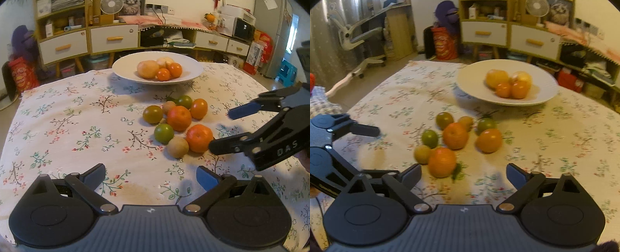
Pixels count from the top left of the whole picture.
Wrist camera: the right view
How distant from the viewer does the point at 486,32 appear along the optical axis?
885 mm

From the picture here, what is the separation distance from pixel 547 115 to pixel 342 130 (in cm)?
34.6

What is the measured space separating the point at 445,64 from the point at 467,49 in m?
0.888

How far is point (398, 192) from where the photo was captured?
0.066 metres

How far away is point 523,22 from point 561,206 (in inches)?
42.86

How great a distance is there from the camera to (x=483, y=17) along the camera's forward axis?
2.787 feet

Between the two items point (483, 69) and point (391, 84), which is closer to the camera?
point (483, 69)

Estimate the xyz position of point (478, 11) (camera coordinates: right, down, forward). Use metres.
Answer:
(0.116, -0.950, 0.840)

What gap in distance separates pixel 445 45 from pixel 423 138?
4.120ft

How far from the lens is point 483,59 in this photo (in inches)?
44.23

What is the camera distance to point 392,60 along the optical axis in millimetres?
1524

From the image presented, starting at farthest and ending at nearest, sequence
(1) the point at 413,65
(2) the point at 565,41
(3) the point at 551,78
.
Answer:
(2) the point at 565,41 → (1) the point at 413,65 → (3) the point at 551,78

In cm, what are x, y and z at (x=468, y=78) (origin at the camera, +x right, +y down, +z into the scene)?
(0.9, -11.5, 29.6)

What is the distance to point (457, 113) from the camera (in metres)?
0.266

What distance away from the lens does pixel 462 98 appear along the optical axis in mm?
288

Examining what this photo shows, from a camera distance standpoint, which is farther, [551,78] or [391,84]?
[391,84]

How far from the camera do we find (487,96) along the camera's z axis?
0.847 ft

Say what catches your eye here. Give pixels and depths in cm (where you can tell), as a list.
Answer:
- white plate (474, 81): 29.7 cm
- office chair (354, 38)
